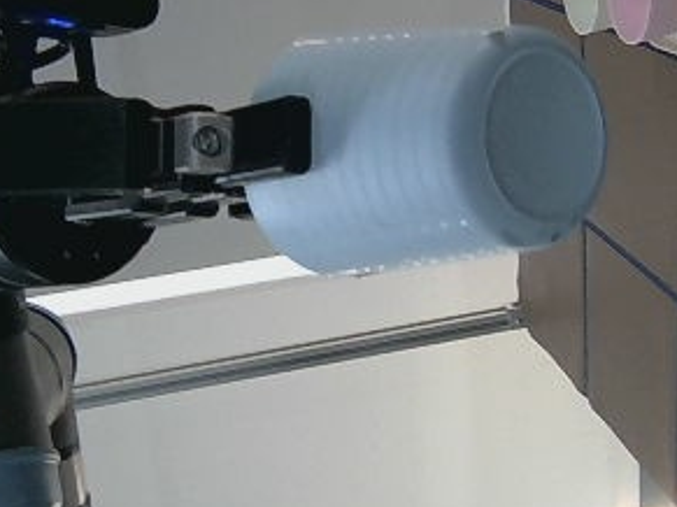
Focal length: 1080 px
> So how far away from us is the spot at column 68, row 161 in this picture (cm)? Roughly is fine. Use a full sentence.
Looking through the camera, the spot at column 68, row 161 is about 30 centimeters away.
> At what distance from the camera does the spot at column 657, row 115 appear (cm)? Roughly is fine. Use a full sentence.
In camera coordinates, the spot at column 657, row 115 has a depth of 103 centimeters.
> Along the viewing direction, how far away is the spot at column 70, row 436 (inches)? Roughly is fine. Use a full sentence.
Seen from the camera, the spot at column 70, row 436 lies at a depth of 21 inches.
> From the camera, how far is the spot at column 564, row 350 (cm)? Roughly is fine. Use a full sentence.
Measured from the camera, the spot at column 564, row 350 is 141 centimeters away.
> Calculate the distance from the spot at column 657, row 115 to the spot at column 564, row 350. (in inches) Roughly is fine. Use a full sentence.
The segment joining the spot at column 657, row 115 and the spot at column 564, row 350 has a length of 18 inches.
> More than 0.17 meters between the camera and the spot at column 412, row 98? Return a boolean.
true
